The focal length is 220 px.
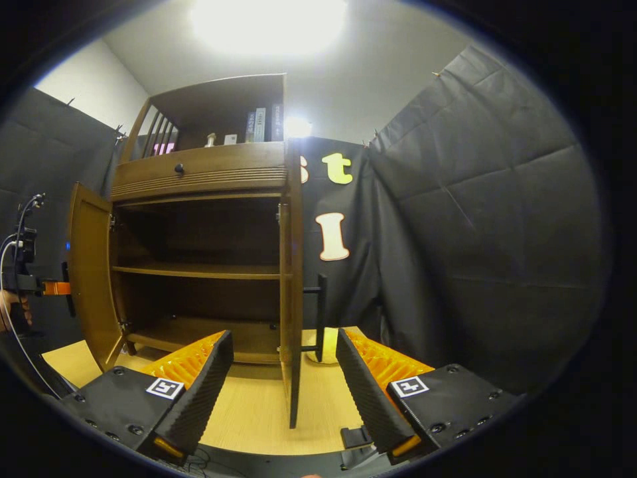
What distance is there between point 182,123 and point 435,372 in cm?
121.0

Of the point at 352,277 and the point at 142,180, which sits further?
the point at 352,277

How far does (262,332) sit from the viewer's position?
0.695 meters

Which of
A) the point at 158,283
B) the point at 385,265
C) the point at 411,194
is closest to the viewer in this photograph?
the point at 158,283

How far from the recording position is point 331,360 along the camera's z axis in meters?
0.614

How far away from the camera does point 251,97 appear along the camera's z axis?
657mm

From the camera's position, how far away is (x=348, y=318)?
4.222 ft

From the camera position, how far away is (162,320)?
611mm

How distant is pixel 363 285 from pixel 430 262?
54.8cm

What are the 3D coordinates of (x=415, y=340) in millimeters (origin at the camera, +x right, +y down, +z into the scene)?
(490, 539, 851)

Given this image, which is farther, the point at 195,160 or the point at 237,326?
the point at 237,326

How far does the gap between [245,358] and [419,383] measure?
0.579 m

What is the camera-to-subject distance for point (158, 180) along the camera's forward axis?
44.0 centimetres

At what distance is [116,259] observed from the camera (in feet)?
1.404

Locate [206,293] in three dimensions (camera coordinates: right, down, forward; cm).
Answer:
(-47.0, 26.4, 78.9)

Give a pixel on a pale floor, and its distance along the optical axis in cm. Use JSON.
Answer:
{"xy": [256, 405], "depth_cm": 36.2}

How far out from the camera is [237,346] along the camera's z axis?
21.60 inches

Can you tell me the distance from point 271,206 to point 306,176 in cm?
81.4
